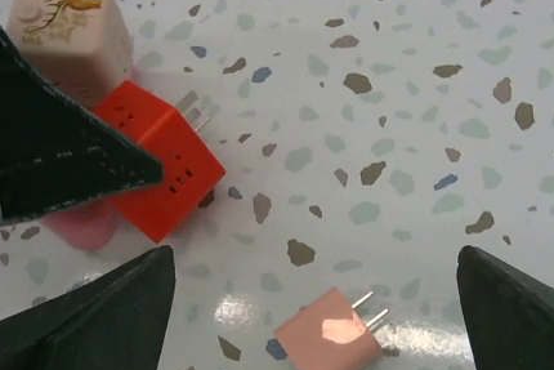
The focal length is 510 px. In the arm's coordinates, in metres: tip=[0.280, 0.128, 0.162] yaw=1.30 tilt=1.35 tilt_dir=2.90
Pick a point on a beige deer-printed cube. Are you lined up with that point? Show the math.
Beige deer-printed cube: at (67, 29)
Going straight down, the gripper lands at: (353, 341)
Error right in the picture ≈ -0.152 m
Error up in the picture ≈ 0.167 m
Picture right, in the arm's axes = (cos(yaw), sin(yaw)) = (cos(1.30), sin(1.30)) = (0.267, 0.964)
Picture up, in the arm's axes = (-sin(yaw), cos(yaw)) = (-0.964, 0.267)
Move = error right · picture right + error up · picture up = -0.152 · (0.267, 0.964) + 0.167 · (-0.964, 0.267) = (-0.202, -0.102) m
New position = tip + move = (0.280, 0.128) + (-0.202, -0.102) = (0.078, 0.026) m
Length of the move = √((-0.202)² + (-0.102)²) = 0.226 m
Lined up (within 0.02 m)? 0.226 ≥ 0.02, so no
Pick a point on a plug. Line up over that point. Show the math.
Plug: at (330, 344)
Going straight down, the gripper lands at: (353, 341)
Error right in the picture ≈ -0.011 m
Error up in the picture ≈ -0.001 m
Picture right, in the arm's axes = (cos(yaw), sin(yaw)) = (cos(1.30), sin(1.30)) = (0.267, 0.964)
Picture up, in the arm's axes = (-sin(yaw), cos(yaw)) = (-0.964, 0.267)
Move = error right · picture right + error up · picture up = -0.011 · (0.267, 0.964) + (-0.001) · (-0.964, 0.267) = (-0.002, -0.011) m
New position = tip + move = (0.280, 0.128) + (-0.002, -0.011) = (0.278, 0.117) m
Length of the move = √((-0.002)² + (-0.011)²) = 0.011 m
Lined up before the move (within 0.02 m)? 0.011 < 0.02, so yes
